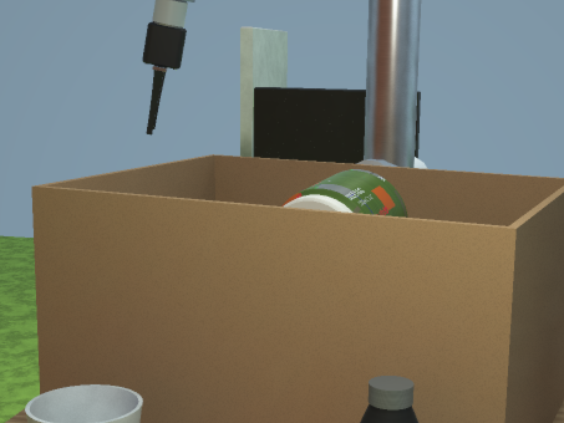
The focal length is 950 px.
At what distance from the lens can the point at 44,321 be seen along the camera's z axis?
80.8cm

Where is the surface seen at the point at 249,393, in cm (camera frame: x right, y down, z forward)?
(-2.5, 14.1, 73.1)

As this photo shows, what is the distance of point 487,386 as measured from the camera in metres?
0.648

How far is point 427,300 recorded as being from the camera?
0.658m

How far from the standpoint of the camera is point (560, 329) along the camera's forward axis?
2.814 feet

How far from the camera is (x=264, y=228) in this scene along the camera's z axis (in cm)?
70.5

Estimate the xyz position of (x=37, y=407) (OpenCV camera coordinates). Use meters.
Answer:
(-0.179, 0.144, 0.702)

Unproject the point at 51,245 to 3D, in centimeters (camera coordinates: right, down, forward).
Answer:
(-18.9, 2.8, 79.2)

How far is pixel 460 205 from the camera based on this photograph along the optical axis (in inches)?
36.97

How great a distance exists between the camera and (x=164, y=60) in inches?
59.68

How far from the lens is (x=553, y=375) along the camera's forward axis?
33.07 inches

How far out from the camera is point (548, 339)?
794 millimetres
